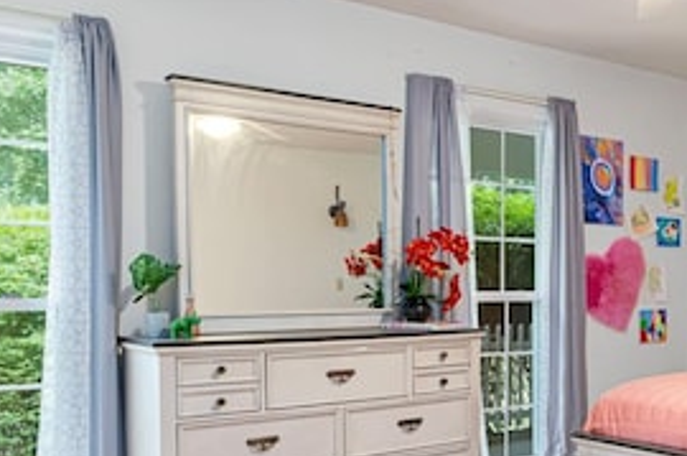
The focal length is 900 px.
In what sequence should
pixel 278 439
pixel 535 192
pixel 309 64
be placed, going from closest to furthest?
pixel 278 439 → pixel 309 64 → pixel 535 192

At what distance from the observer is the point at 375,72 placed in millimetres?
4517

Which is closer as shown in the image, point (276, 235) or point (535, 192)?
point (276, 235)

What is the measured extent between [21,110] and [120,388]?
114 cm

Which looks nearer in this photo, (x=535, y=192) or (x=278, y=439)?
(x=278, y=439)

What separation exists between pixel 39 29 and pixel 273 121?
0.94 metres

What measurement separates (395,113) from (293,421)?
1.59 meters

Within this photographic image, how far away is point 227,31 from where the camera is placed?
4155mm

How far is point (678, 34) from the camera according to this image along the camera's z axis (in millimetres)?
4615

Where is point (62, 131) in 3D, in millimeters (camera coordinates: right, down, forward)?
(-1022, -347, 3749)

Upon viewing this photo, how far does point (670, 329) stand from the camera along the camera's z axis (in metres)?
5.50

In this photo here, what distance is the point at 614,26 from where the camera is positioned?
4.57 metres

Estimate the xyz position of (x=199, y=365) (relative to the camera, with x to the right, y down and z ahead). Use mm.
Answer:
(-518, 519, 3512)

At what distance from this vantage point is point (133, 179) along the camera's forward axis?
3.94 m

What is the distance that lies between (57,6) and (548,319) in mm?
2797

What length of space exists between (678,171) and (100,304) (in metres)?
3.65

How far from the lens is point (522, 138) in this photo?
16.8 ft

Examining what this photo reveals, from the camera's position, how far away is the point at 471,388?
4169mm

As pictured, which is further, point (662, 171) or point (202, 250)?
point (662, 171)

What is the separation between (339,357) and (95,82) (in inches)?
55.2

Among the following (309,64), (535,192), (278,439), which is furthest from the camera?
(535,192)

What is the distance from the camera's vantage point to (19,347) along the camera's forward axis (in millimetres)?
3844

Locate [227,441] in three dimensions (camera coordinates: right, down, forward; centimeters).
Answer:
(-43, 82, 355)
